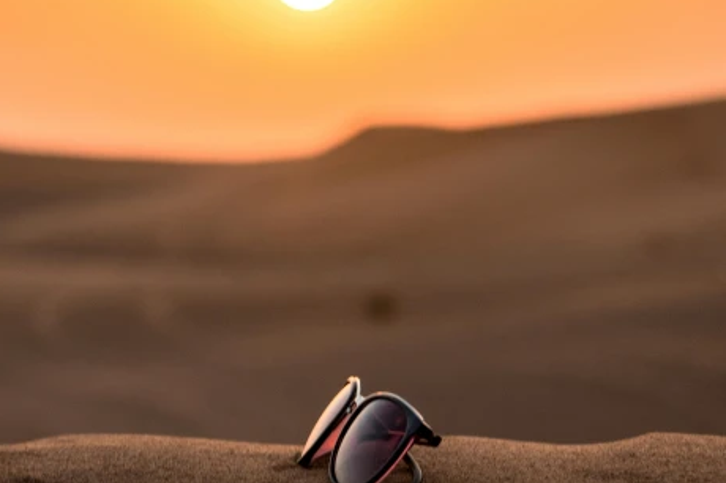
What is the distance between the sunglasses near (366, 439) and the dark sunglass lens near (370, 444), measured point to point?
Roughly 0.004 m.
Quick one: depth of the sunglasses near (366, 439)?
Roughly 0.735 m.
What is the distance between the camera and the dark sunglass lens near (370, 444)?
Roughly 0.732 m.
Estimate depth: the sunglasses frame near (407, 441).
Roughly 0.716 m.
